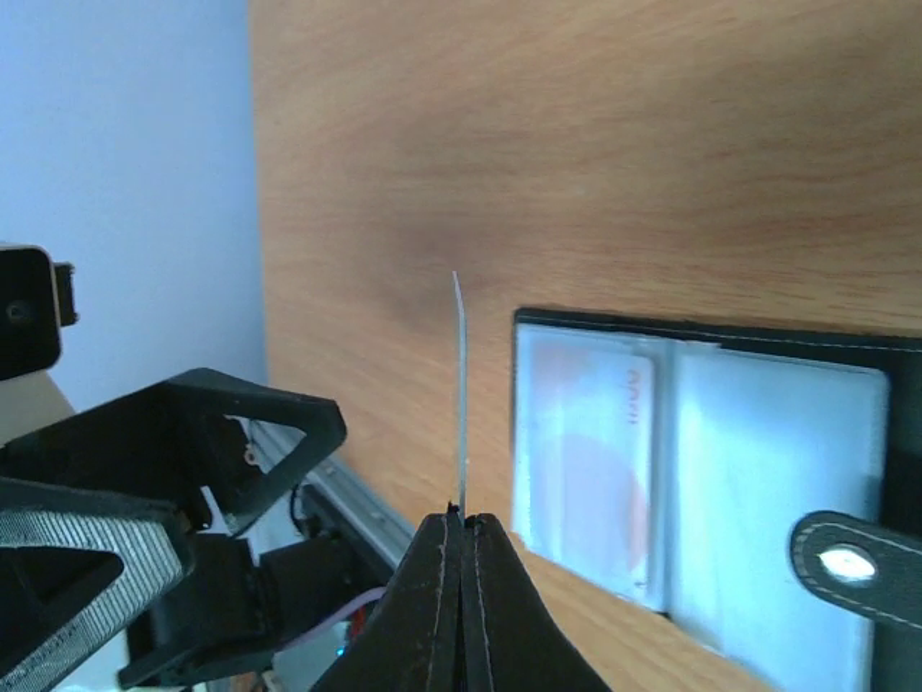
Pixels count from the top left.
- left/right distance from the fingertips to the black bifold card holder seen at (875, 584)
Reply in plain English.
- I'd say 87 mm right.
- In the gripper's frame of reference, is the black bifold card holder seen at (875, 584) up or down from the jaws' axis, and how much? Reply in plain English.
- It's 26 mm down.
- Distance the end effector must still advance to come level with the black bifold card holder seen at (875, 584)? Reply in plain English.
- Approximately 14 mm.
